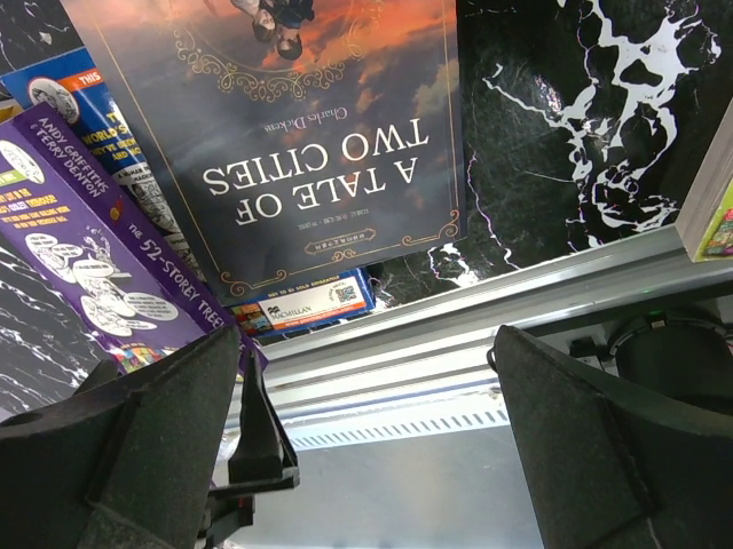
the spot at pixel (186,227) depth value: 23 centimeters
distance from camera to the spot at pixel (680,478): 6 centimeters
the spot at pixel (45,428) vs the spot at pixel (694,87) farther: the spot at pixel (694,87)
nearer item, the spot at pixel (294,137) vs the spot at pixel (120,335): the spot at pixel (294,137)
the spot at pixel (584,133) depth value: 22 centimeters
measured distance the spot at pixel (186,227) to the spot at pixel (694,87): 25 centimeters
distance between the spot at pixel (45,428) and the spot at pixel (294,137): 16 centimeters
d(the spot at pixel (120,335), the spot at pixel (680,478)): 36 centimeters
